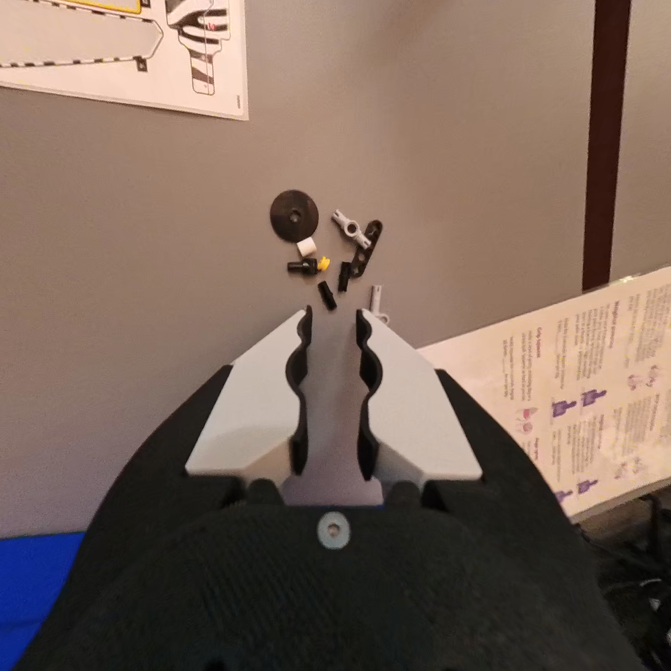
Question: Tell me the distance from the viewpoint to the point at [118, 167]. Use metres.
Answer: Close to 0.123 m.

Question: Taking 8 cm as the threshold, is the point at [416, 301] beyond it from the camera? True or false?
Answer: True.

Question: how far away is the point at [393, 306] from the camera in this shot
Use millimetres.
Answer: About 168 mm.

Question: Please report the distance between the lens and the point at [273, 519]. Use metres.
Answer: Maybe 0.051 m.

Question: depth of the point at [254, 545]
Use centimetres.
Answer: About 4.8 cm from the camera.

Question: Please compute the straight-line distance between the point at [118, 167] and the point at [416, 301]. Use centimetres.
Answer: Around 16.0 cm.

